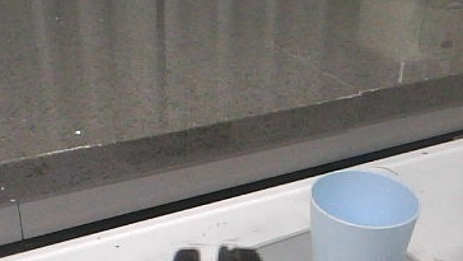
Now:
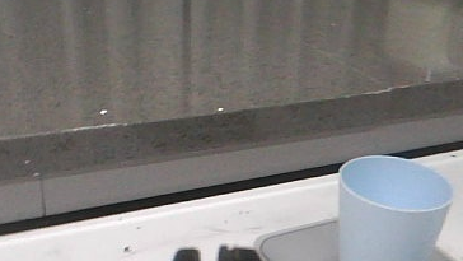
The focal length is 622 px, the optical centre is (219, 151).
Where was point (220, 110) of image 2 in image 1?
[194, 124]
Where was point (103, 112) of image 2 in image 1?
[78, 133]
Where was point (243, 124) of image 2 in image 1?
[217, 136]
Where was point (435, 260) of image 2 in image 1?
out of view
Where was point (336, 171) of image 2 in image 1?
[312, 175]
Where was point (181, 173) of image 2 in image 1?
[158, 188]
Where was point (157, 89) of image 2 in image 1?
[130, 105]
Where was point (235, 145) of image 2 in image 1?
[211, 157]
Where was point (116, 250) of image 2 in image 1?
out of view
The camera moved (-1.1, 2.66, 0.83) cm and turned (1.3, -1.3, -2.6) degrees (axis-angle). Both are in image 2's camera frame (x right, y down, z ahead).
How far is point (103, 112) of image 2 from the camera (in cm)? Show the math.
In image 1: (78, 133)
Lens distortion: small
Corrected for the turn = (78, 133) rotated by (-1.3, 1.3, 2.6) degrees = (93, 141)
Parallax in y = 141 - 112 = 29 px
Pixels from centre = 141 - 151 = -10 px
Depth = (focal length × move down - pixels from centre × move ahead) / parallax = (622 × 2.66 - (-10) × 0.83) / 29 = (1654.52 - (-8.3)) / 29 = 1662.82 / 29 = 57.3 cm
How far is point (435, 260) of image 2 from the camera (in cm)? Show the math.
In image 1: out of view, so can't triangulate
Depth by eye ≈ 49.0 cm
